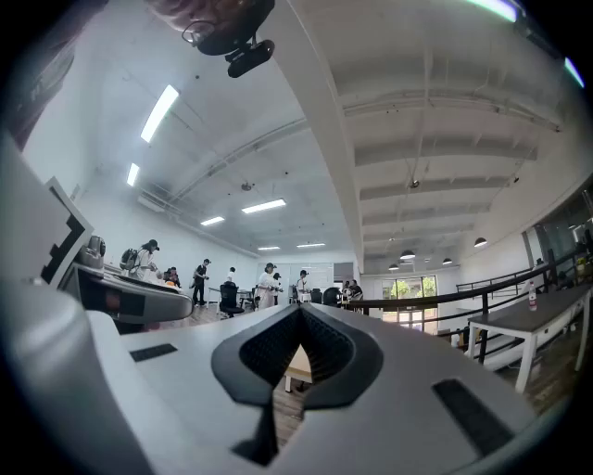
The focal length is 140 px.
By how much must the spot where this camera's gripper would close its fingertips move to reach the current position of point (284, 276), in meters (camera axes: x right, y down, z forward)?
(-0.664, 1.904, 6.675)

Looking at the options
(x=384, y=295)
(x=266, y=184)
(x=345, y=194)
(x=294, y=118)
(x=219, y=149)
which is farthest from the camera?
(x=384, y=295)

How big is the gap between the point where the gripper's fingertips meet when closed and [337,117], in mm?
1176

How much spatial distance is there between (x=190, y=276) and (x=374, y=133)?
7.657 metres

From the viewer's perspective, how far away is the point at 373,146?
2.447 meters

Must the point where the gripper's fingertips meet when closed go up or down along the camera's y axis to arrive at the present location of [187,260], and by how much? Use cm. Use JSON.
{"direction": "down", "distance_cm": 96.2}

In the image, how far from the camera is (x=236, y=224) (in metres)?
6.510

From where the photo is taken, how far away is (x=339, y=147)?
1021 millimetres

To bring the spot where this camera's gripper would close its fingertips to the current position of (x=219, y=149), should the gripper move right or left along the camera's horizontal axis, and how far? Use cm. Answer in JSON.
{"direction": "left", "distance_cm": 170.9}

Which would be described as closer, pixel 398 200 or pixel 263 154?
pixel 263 154

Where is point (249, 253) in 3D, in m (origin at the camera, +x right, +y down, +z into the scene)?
(-2.589, 0.914, 7.187)

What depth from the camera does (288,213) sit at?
546.1 centimetres

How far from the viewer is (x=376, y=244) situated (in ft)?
22.719

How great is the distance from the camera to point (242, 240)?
7.132 m

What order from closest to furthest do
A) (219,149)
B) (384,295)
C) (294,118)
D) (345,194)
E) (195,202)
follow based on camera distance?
(345,194), (294,118), (219,149), (195,202), (384,295)

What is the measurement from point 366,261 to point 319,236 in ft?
9.782

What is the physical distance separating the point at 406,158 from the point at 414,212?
131.27 inches

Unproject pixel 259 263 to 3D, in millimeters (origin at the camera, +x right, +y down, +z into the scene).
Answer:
(-2112, 1502, 7453)

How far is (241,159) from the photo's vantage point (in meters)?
2.720

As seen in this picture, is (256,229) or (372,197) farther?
(256,229)

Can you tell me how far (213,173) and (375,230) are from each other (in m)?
6.715

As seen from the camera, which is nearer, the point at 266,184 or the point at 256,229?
the point at 266,184

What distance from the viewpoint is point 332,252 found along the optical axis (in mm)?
6879

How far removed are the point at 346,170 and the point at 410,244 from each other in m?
7.924

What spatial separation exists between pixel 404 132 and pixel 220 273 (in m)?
8.078

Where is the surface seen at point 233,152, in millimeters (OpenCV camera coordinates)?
(-1340, -1745, 2511)

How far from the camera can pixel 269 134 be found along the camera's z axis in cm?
213.5
